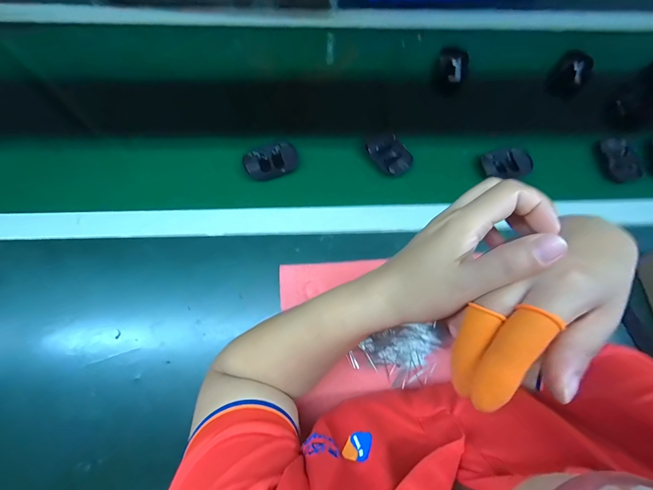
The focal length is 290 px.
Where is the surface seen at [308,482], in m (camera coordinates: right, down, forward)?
(-0.012, 0.151, 0.182)

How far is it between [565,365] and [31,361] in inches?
22.15

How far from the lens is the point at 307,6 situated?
1.853ft

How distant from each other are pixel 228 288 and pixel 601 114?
77.9cm

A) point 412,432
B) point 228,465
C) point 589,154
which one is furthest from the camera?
point 589,154

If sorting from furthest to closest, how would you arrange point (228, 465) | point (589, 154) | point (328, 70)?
point (328, 70) → point (589, 154) → point (228, 465)

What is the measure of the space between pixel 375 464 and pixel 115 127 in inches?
26.11

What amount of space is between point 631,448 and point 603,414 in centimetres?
2.9

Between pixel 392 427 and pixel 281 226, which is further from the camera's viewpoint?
pixel 281 226

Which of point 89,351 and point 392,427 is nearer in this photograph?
point 392,427

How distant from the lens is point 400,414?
271mm

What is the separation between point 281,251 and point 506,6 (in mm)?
796

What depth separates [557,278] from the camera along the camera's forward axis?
6.13 inches

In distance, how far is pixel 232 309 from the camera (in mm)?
405

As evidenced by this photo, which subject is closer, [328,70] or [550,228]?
[550,228]

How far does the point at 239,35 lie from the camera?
22.88 inches

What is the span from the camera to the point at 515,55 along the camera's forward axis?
601 mm

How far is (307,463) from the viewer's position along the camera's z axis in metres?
0.200

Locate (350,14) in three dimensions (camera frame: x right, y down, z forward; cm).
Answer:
(4.9, -48.3, 60.2)

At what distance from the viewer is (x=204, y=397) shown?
28.1 centimetres

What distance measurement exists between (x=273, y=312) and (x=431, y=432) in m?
0.243

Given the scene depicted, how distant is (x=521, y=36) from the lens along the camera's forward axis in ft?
1.947

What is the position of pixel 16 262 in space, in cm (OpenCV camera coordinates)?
(-43.3, 2.5, 40.1)
